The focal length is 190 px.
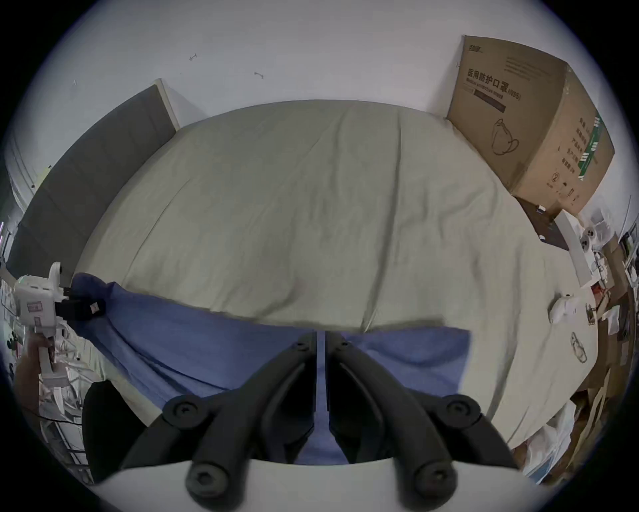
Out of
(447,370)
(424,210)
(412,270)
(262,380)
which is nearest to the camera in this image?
(262,380)

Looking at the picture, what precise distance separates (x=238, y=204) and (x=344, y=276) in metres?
0.235

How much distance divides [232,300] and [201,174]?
367 mm

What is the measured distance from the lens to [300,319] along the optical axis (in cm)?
21.7

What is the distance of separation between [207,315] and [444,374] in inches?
12.36

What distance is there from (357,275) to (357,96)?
88.1 cm

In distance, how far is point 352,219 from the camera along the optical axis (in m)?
0.288

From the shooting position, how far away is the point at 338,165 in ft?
1.199

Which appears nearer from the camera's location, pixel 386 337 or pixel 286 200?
pixel 386 337

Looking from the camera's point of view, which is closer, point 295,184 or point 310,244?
point 310,244

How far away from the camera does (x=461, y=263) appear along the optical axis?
0.789ft

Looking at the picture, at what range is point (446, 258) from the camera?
0.808 ft

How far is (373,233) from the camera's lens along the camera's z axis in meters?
0.274

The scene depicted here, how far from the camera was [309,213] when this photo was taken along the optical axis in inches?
11.74

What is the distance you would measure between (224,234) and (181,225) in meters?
0.122

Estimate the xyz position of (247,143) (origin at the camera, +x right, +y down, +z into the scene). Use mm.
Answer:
(-210, -327, 459)

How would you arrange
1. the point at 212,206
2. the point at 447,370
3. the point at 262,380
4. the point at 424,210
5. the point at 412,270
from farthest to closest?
the point at 212,206
the point at 424,210
the point at 412,270
the point at 447,370
the point at 262,380

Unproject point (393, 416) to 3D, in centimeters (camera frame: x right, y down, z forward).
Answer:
(2.2, 4.8, 4.0)

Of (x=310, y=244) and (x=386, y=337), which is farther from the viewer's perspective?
(x=310, y=244)

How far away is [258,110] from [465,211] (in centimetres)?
88.2

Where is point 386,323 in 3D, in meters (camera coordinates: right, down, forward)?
(0.080, 0.080, 0.209)

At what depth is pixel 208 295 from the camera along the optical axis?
236 mm

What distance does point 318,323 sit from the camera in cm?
21.4
